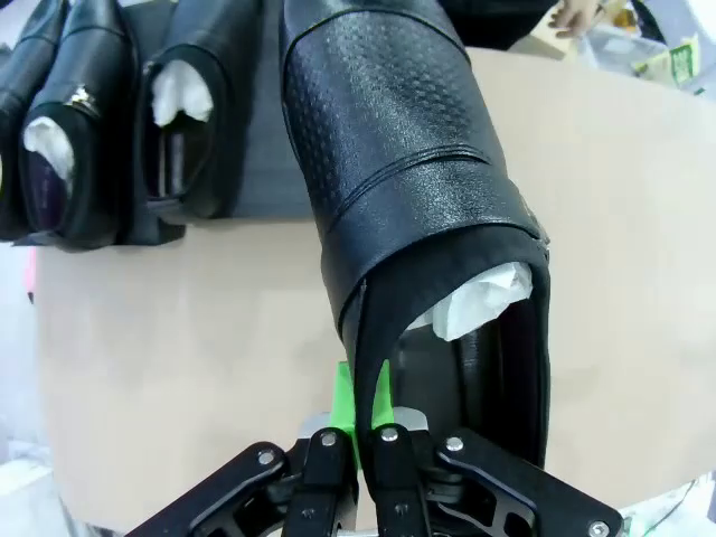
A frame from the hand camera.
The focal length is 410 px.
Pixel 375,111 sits 11.5 centimetres from the camera.
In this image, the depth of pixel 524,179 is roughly 42.1 centimetres.
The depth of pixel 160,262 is 41.0 centimetres.
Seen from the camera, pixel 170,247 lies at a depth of 41.1 centimetres.
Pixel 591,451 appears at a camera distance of 40.1 centimetres.
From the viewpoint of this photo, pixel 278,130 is 34.1 centimetres away.
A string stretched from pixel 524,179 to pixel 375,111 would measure 35.9 centimetres.
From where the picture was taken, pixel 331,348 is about 40.7 centimetres away.
